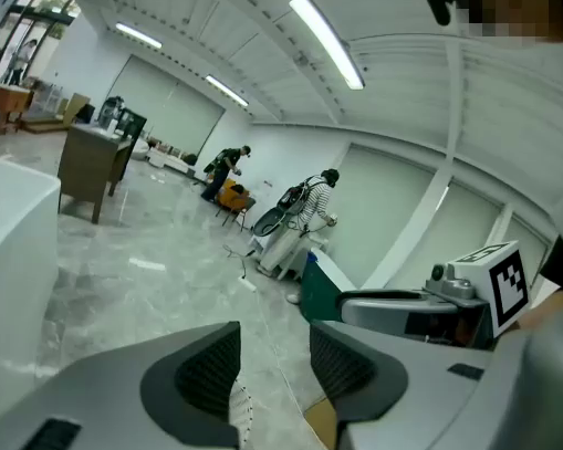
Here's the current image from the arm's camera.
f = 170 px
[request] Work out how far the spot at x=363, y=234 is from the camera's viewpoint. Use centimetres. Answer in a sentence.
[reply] The camera is separated from the spot at x=363, y=234 by 238.2 cm.
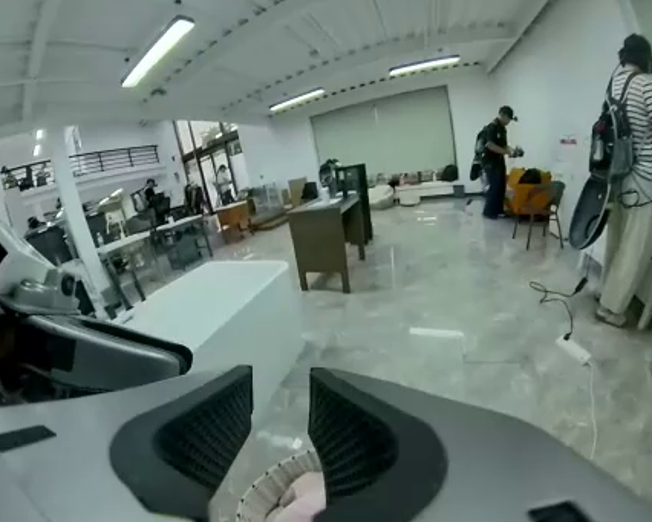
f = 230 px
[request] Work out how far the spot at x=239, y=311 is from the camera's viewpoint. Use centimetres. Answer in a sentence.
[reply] The camera is separated from the spot at x=239, y=311 by 90.6 cm.
